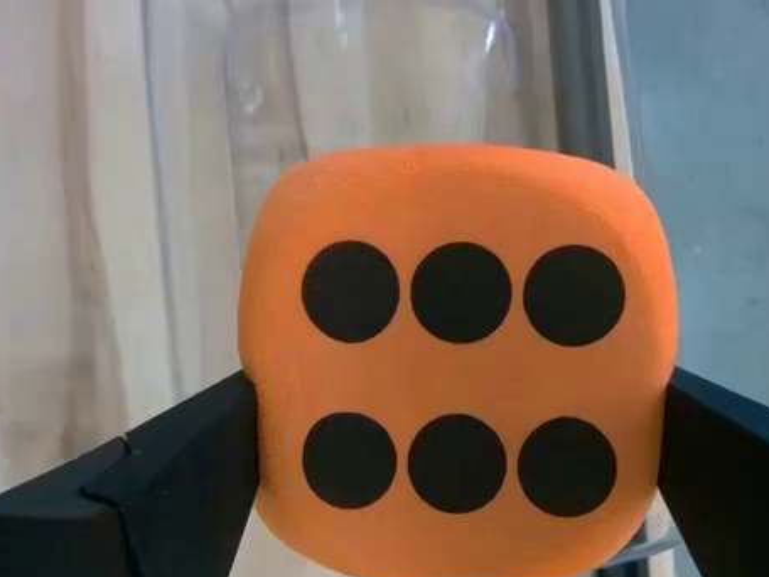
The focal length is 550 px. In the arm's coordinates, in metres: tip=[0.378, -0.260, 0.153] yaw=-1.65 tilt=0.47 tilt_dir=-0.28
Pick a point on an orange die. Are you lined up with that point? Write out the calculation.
Orange die: pixel (459, 366)
Spot straight below the gripper: (465, 392)
Gap right in the image ≈ -0.004 m
Gap up in the image ≈ 0.006 m
Image right, in the arm's axes = (cos(yaw), sin(yaw)) = (cos(-1.65), sin(-1.65)) = (-0.079, -0.997)
Image up, in the arm's axes = (-sin(yaw), cos(yaw)) = (0.997, -0.079)
Move = gap right × image right + gap up × image up = -0.004 × (-0.079, -0.997) + 0.006 × (0.997, -0.079) = (0.006, 0.004) m
Goal = tip + move = (0.378, -0.260) + (0.006, 0.004) = (0.384, -0.256) m
Length of the move = √(0.006² + 0.004²) = 0.007 m
Lined up (within 0.02 m)? 0.007 < 0.02, so yes
